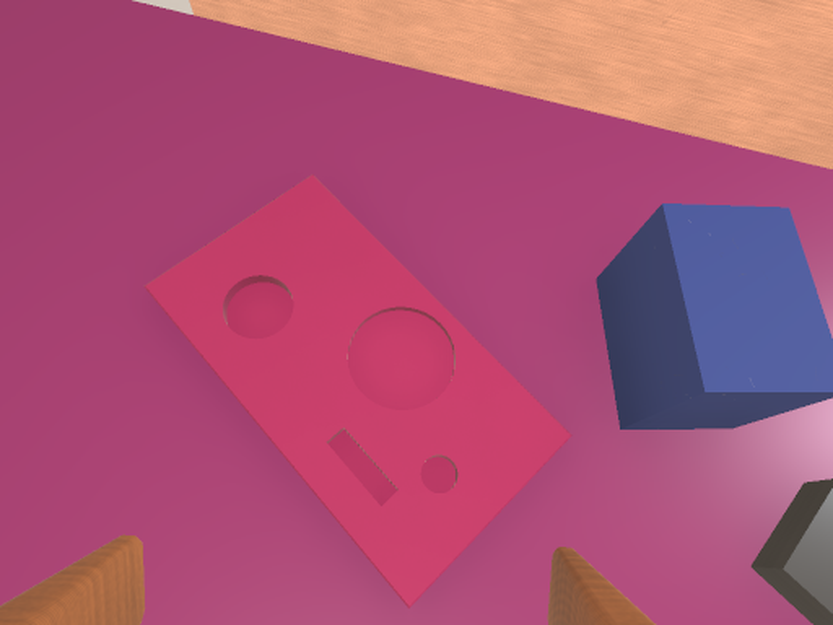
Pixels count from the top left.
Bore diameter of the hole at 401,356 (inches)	1.5
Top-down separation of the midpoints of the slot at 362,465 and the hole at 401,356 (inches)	1.6
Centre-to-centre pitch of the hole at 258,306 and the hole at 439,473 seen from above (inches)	3.4
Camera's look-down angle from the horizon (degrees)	67
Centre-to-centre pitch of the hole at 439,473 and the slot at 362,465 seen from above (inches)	1.0
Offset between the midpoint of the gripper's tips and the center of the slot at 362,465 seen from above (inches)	1.2
